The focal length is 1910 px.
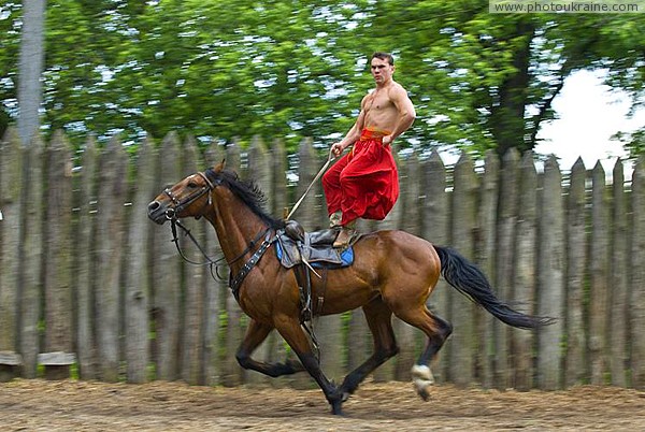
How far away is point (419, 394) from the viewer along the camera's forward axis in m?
14.9

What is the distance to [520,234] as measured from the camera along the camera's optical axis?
16.6 metres

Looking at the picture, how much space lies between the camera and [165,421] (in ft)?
44.7

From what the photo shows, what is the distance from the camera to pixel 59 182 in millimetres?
16547

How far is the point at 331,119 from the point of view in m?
19.2

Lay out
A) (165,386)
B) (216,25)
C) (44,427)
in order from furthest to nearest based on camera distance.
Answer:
(216,25) → (165,386) → (44,427)

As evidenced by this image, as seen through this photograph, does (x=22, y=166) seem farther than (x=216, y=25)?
No

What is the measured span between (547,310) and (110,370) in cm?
382

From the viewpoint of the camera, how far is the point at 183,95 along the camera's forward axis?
66.3 feet

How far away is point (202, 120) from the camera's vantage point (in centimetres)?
2014

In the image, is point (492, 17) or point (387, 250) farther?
point (492, 17)

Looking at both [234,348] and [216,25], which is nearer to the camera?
[234,348]

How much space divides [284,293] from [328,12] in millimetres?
6422

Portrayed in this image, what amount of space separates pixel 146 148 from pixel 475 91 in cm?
696

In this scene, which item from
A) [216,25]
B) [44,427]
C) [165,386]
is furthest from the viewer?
[216,25]

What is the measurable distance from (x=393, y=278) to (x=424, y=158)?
2.98m

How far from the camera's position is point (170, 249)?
16516 mm

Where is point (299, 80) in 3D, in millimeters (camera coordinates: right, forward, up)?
(-234, 19391, 1378)

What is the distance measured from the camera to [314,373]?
14773mm

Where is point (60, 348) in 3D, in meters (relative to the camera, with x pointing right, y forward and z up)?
(-2.26, 16.53, -1.15)

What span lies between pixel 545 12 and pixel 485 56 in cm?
85

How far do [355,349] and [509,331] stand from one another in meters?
1.35

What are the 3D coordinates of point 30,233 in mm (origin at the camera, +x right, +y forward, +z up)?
(-2516, 16500, -153)
